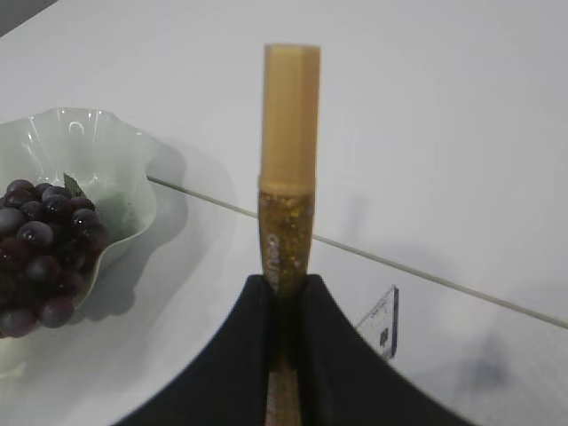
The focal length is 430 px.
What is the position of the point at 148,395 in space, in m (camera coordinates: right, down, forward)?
(-0.087, 0.126, 0.278)

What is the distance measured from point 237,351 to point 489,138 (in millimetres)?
375

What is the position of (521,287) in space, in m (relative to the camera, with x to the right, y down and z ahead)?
(0.159, 0.061, 0.297)

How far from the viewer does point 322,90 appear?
0.47 meters

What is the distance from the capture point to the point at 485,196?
0.35 meters

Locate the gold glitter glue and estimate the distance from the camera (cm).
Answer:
(288, 160), 9.7 cm

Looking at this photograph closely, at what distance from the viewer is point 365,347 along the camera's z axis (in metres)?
0.08

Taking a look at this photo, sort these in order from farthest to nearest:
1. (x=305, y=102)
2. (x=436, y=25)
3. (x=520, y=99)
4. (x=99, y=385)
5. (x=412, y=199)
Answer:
(x=436, y=25)
(x=520, y=99)
(x=412, y=199)
(x=99, y=385)
(x=305, y=102)

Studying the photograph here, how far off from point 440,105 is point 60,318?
0.37m

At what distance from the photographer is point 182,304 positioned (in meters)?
0.32

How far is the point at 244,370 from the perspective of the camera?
75 mm

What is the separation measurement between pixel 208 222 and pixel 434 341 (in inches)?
7.65

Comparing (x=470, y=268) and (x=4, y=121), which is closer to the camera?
(x=470, y=268)

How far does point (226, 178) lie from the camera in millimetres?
397

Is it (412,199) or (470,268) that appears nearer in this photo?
(470,268)

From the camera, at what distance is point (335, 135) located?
418 millimetres

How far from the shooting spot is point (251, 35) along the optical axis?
21.92 inches

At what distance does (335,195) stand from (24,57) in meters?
0.48
